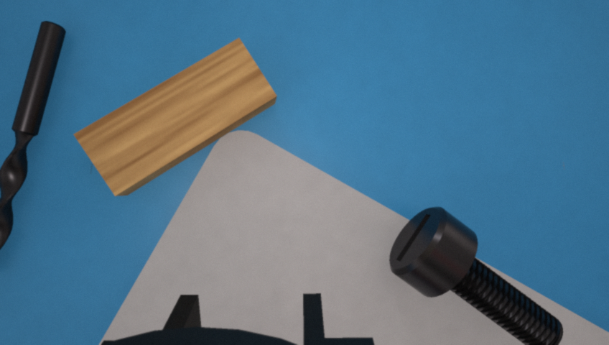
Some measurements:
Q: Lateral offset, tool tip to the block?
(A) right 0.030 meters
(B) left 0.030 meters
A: (B)
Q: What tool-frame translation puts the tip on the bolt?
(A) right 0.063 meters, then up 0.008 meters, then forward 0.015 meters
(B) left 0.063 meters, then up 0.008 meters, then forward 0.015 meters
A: (A)
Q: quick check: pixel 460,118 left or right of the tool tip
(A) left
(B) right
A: (B)
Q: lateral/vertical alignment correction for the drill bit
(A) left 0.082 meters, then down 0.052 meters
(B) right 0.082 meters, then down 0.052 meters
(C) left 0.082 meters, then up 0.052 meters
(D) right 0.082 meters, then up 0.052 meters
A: (C)
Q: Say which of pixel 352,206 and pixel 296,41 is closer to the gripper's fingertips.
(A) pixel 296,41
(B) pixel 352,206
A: (B)
